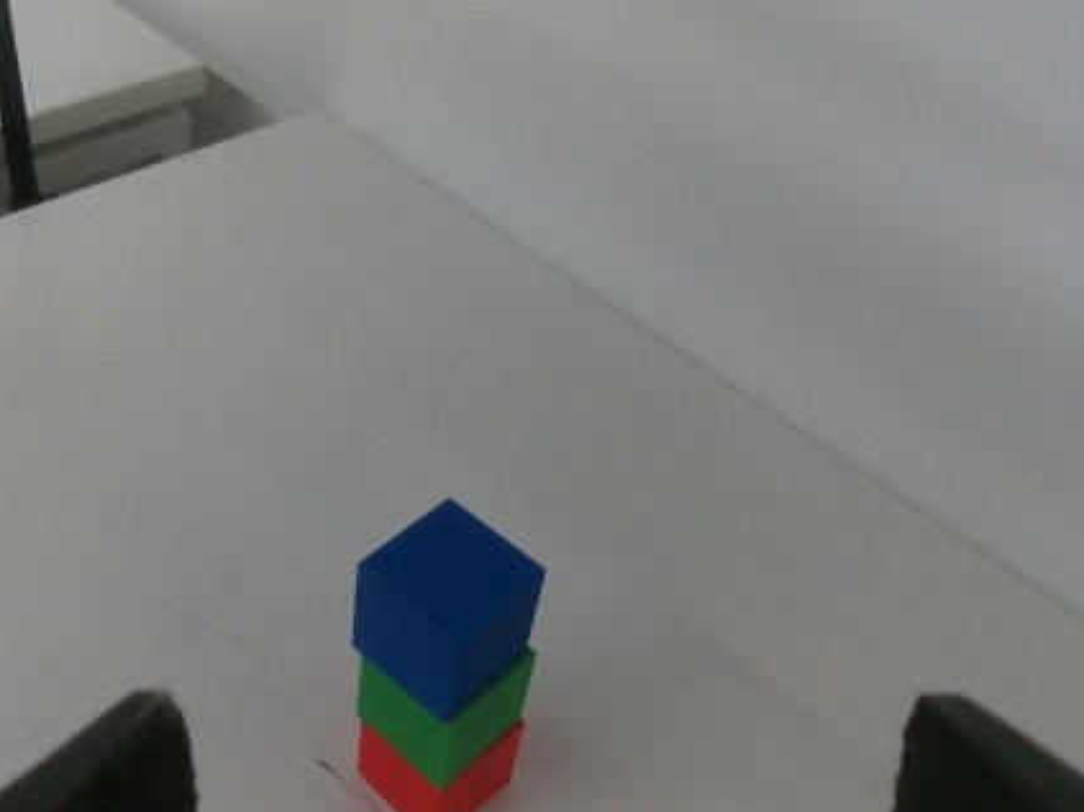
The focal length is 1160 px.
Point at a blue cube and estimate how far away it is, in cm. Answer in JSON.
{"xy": [447, 600], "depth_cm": 40.8}
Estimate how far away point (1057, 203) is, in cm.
56.1
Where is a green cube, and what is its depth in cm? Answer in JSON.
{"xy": [442, 744], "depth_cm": 44.3}
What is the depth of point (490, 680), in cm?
44.1
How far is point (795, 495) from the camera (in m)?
0.692
